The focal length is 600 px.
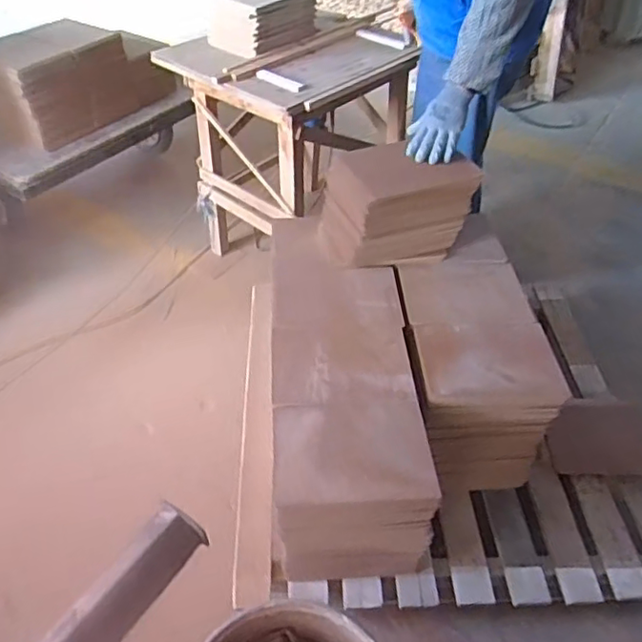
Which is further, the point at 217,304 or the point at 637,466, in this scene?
the point at 217,304

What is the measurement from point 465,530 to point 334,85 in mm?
1151

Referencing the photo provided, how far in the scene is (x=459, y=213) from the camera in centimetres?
130.3

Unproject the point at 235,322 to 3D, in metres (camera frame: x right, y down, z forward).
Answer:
(-0.288, 0.006, 1.998)

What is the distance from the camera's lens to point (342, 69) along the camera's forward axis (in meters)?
1.655

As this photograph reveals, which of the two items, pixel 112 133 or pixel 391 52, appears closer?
pixel 391 52

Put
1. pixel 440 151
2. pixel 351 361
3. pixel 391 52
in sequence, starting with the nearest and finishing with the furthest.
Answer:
pixel 351 361, pixel 440 151, pixel 391 52

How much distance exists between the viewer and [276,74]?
158.8 cm

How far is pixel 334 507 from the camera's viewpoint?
38.48 inches

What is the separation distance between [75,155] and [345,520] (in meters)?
1.420

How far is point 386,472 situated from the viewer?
100.0cm

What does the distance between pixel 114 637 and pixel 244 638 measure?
1.171ft

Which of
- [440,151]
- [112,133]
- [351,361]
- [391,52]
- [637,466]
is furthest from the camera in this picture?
[112,133]

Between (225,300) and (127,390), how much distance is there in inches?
17.86

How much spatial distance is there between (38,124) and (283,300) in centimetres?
108.8

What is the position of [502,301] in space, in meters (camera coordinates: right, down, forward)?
(0.388, -0.041, 1.277)

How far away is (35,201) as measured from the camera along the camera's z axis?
217.2 cm

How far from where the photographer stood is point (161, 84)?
83.99 inches

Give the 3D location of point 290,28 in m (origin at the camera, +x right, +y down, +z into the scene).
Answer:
(-0.087, -0.839, 1.701)

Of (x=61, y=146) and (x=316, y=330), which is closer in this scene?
(x=316, y=330)

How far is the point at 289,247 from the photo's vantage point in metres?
1.431

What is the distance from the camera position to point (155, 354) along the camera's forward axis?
1858mm

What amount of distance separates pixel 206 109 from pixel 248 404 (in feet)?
2.897
